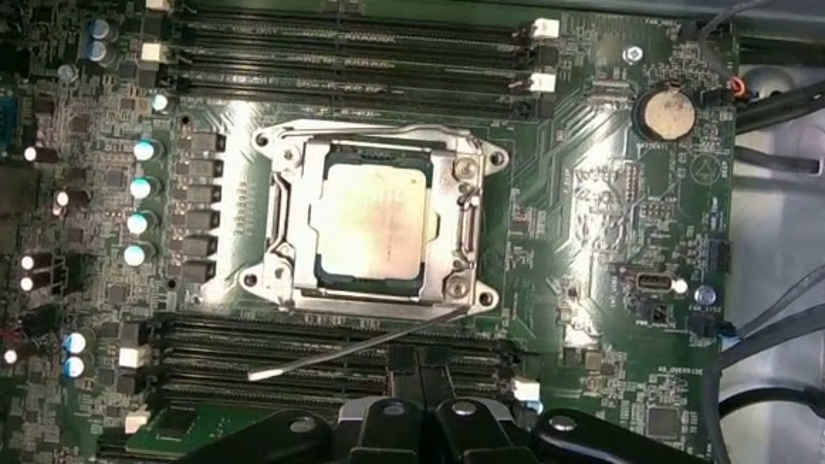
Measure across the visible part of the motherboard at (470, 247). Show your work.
Physical size ≈ 28.5 cm
Opposite edges: (15, 230), (729, 257)
Size in the image = sqrt((729 - 15)^2 + (257 - 230)^2) = 715 px
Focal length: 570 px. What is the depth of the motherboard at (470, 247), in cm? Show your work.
Distance from the camera = focal length * physical size / size in the image = 570 * 28.5 / 715 = 22.7 cm
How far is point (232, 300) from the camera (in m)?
0.225
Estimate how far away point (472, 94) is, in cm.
22.5
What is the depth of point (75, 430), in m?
0.224
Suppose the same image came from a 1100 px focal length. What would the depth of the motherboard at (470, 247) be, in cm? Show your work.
Distance from the camera = focal length * physical size / size in the image = 1100 * 28.5 / 715 = 43.8 cm
